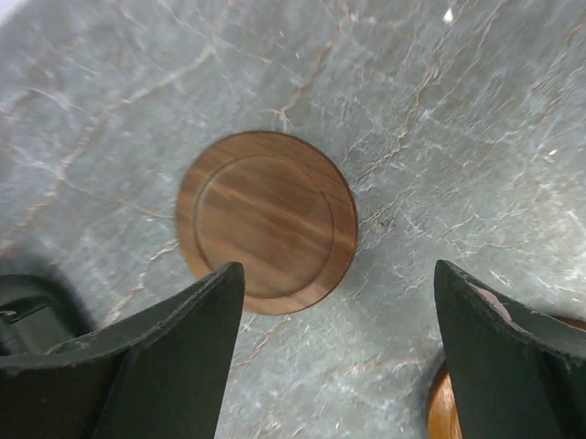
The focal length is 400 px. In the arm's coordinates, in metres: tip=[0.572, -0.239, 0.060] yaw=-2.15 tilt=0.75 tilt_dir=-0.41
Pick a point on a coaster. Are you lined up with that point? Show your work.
Coaster: pixel (266, 215)
Spot straight below the gripper: (349, 249)
Gap right in the picture ≈ -0.039 m
Gap up in the picture ≈ 0.016 m
Picture right, in the arm's axes = (cos(yaw), sin(yaw)) = (cos(-2.15), sin(-2.15)) = (-0.547, -0.837)
Picture up, in the arm's axes = (-sin(yaw), cos(yaw)) = (0.837, -0.547)
Move = gap right · picture right + gap up · picture up = -0.039 · (-0.547, -0.837) + 0.016 · (0.837, -0.547) = (0.035, 0.024) m
Target = tip + move = (0.572, -0.239) + (0.035, 0.024) = (0.607, -0.215) m
Distance to move = √(0.035² + 0.024²) = 0.042 m
Lined up (within 0.02 m)? 0.042 ≥ 0.02, so no
